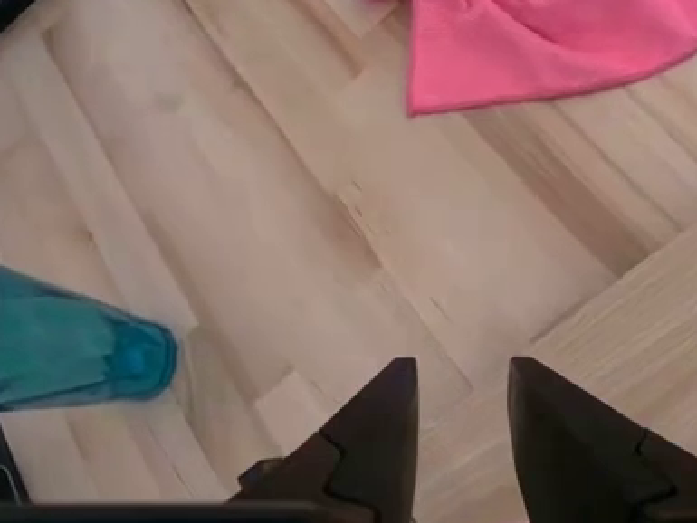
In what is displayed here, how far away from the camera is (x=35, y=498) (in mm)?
475

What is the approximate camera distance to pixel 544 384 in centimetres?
8.8

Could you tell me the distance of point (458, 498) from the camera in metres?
0.305

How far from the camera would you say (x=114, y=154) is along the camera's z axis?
1.770 ft

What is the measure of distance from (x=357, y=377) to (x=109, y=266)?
24.2 cm

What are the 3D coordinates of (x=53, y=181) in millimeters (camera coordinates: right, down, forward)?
(-262, -71, 560)

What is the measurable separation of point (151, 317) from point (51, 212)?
0.512 ft

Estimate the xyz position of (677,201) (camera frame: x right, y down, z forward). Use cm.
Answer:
(20.5, -3.7, 34.5)

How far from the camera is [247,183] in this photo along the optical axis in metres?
0.476

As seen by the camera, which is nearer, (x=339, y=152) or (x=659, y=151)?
(x=659, y=151)

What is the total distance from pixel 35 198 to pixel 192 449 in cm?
28.7

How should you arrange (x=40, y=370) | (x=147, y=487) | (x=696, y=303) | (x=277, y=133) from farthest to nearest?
(x=277, y=133), (x=147, y=487), (x=40, y=370), (x=696, y=303)

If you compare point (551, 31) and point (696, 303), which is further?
point (551, 31)

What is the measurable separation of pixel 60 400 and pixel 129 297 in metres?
0.125

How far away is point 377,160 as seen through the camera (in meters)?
0.436

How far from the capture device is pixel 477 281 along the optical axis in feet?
1.253

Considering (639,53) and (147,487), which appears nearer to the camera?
(639,53)

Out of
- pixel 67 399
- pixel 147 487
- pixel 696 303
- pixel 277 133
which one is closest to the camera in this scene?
pixel 696 303

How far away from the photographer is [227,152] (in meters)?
0.492

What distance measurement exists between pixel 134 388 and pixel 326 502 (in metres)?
0.405

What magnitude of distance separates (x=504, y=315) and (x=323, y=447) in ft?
1.036

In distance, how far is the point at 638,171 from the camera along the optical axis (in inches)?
14.16

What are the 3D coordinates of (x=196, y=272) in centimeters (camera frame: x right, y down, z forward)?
(-11.6, 0.9, 47.3)
